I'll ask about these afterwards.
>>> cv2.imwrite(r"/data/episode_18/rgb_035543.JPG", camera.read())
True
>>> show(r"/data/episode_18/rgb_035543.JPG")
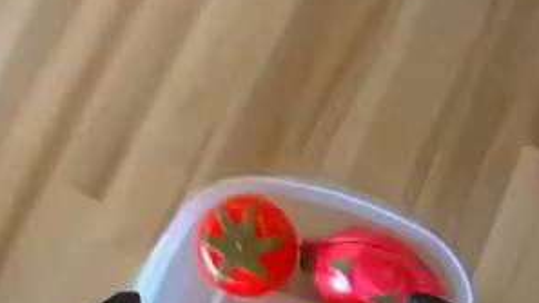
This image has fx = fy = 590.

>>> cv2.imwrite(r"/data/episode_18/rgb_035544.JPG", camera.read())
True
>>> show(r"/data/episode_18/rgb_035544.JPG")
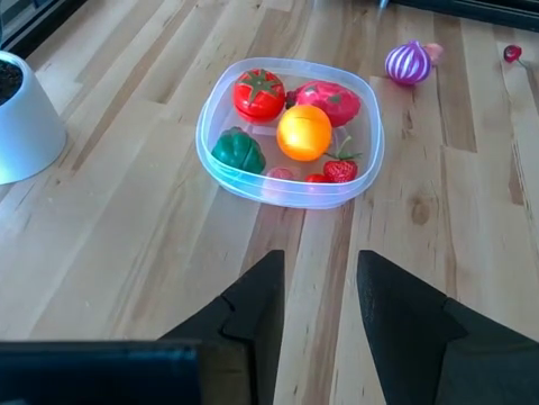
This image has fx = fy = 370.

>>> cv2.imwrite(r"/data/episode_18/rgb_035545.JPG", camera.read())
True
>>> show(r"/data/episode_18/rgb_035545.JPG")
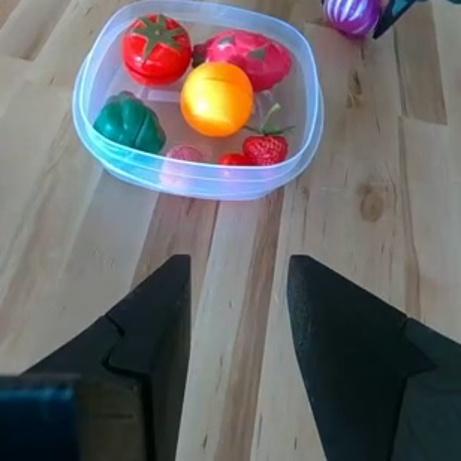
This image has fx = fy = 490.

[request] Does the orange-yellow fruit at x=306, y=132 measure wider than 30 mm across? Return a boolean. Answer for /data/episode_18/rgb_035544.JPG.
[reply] true
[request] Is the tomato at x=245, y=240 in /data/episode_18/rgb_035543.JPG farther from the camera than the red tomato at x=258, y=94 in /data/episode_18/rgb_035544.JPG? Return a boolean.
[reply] false
